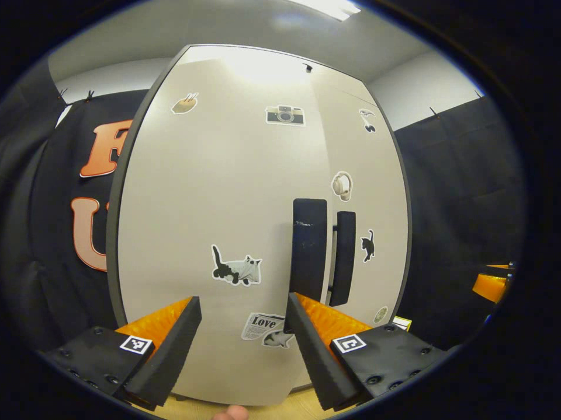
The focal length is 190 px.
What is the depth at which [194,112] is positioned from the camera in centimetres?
22.5

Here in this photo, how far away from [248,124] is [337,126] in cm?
17.6

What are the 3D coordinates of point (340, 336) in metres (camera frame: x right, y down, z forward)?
(0.039, 0.080, 0.080)

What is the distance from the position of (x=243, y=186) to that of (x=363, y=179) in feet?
0.719

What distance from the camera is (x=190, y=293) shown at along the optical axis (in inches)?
7.32

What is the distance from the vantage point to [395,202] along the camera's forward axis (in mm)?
348

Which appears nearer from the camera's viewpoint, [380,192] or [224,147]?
[224,147]

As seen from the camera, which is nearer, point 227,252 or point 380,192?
point 227,252

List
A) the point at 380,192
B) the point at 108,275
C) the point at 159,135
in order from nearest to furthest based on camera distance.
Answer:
the point at 108,275, the point at 159,135, the point at 380,192

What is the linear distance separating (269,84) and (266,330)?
47.2cm

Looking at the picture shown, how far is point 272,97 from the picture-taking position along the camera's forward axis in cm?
27.8

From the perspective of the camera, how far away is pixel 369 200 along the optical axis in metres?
0.315

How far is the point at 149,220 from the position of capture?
7.19 inches

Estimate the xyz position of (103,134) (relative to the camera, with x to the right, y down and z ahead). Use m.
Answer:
(-0.741, -0.397, 0.471)

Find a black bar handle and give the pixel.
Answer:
(310, 248)

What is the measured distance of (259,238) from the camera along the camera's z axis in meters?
0.227

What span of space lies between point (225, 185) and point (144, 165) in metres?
0.114

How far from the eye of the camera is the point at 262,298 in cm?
21.6
